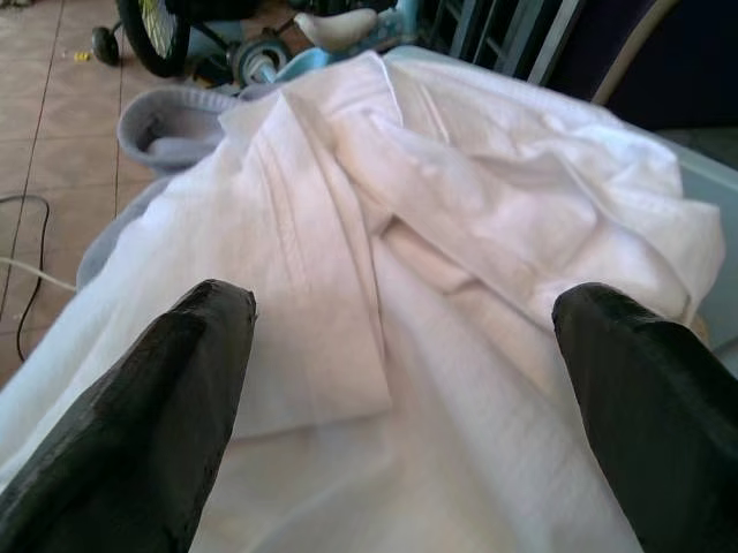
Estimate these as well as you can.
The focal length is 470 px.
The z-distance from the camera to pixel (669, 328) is 72 millimeters.
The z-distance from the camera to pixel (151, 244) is 119 millimeters.
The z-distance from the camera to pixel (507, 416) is 97 millimeters.
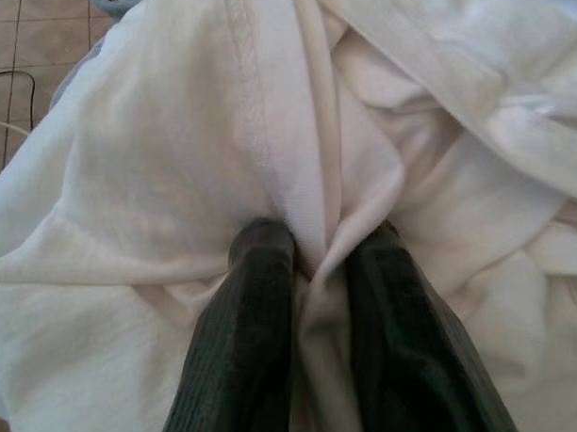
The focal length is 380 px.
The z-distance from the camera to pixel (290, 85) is 81 millimeters.
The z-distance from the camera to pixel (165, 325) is 86 millimeters.
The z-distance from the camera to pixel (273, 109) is 83 millimeters.
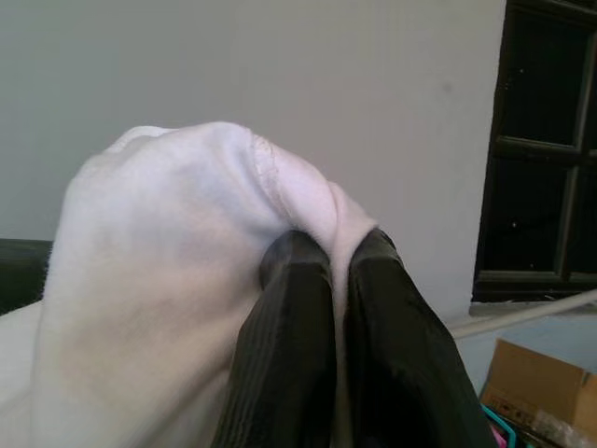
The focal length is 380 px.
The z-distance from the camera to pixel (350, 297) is 73 millimeters.
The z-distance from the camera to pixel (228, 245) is 87 millimeters.
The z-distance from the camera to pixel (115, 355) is 69 millimeters.
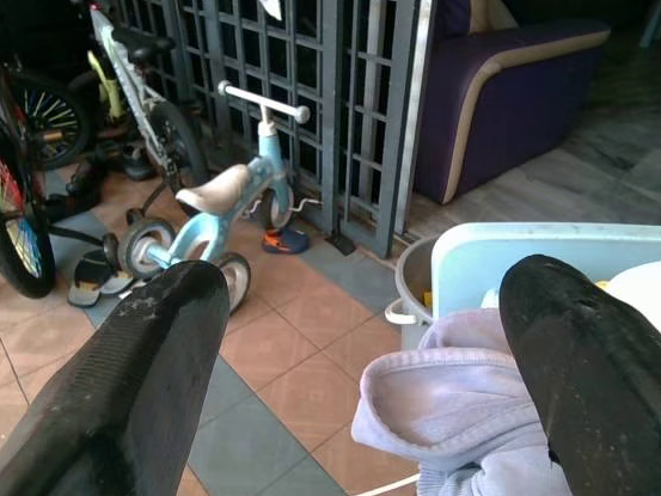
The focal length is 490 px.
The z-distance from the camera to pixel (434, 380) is 264 millimeters.
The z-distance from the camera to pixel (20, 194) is 1170 millimeters.
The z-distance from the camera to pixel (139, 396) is 61 millimeters.
